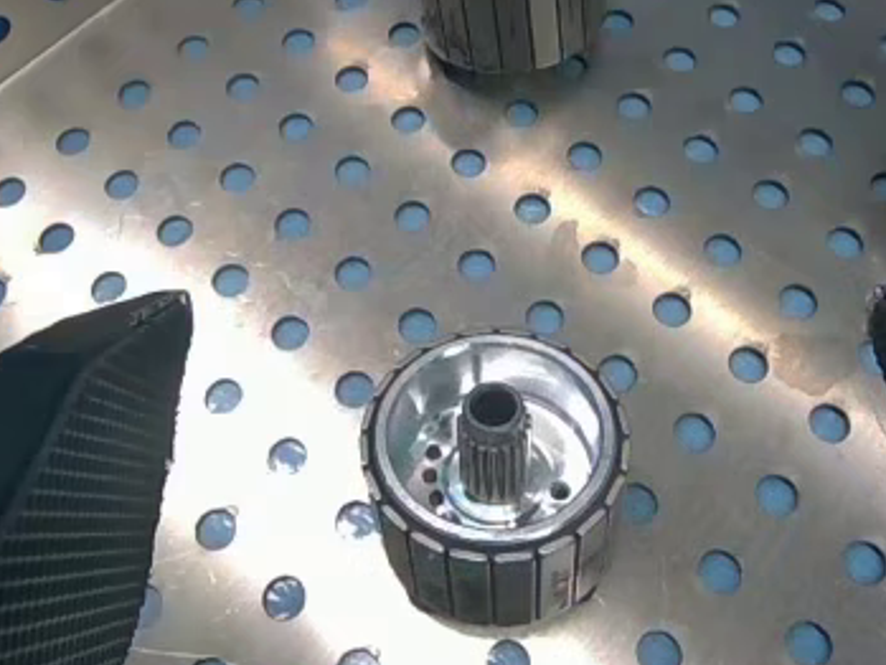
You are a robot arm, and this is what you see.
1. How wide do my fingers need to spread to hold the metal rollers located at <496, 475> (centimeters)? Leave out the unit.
3.7
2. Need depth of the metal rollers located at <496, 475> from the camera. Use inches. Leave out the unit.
5.7
